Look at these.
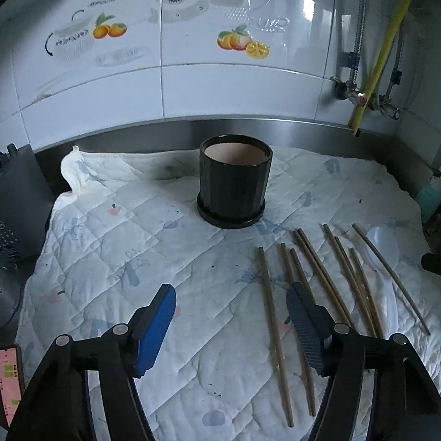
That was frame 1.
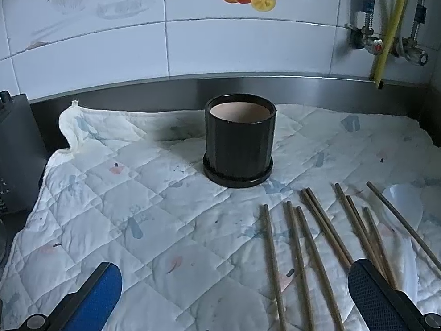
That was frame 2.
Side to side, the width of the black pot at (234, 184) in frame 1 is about 9.8 centimetres.
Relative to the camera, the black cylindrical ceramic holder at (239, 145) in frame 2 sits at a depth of 37.3 centimetres.
